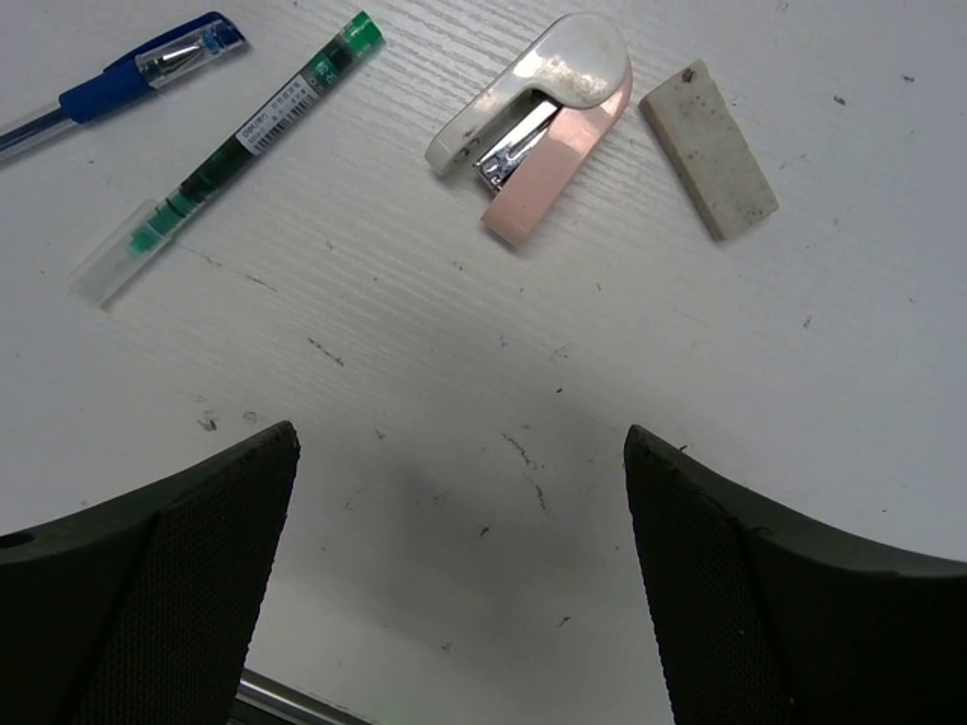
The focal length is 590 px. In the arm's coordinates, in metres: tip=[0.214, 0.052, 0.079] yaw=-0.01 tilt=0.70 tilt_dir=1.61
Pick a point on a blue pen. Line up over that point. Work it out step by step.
Blue pen: pixel (179, 52)
Where the gripper would land: (474, 379)
Error right in the image ≈ -0.098 m
Error up in the image ≈ 0.110 m
Image right, in the arm's axes = (cos(yaw), sin(yaw)) = (cos(-0.01), sin(-0.01)) = (1.000, -0.010)
Image up, in the arm's axes = (-sin(yaw), cos(yaw)) = (0.010, 1.000)
Move = error right × image right + error up × image up = -0.098 × (1.000, -0.010) + 0.110 × (0.010, 1.000) = (-0.097, 0.111) m
Goal = tip + move = (0.214, 0.052) + (-0.097, 0.111) = (0.117, 0.163) m
Length of the move = √((-0.097)² + 0.111²) = 0.147 m
Lined up to begin with (within 0.02 m)? 0.147 ≥ 0.02, so no
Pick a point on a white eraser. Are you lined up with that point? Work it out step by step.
White eraser: pixel (686, 112)
Where the gripper would land: (474, 379)
Error right in the image ≈ 0.067 m
Error up in the image ≈ 0.091 m
Image right, in the arm's axes = (cos(yaw), sin(yaw)) = (cos(-0.01), sin(-0.01)) = (1.000, -0.010)
Image up, in the arm's axes = (-sin(yaw), cos(yaw)) = (0.010, 1.000)
Move = error right × image right + error up × image up = 0.067 × (1.000, -0.010) + 0.091 × (0.010, 1.000) = (0.068, 0.090) m
Goal = tip + move = (0.214, 0.052) + (0.068, 0.090) = (0.282, 0.142) m
Length of the move = √(0.068² + 0.090²) = 0.113 m
Lined up (within 0.02 m)? 0.113 ≥ 0.02, so no
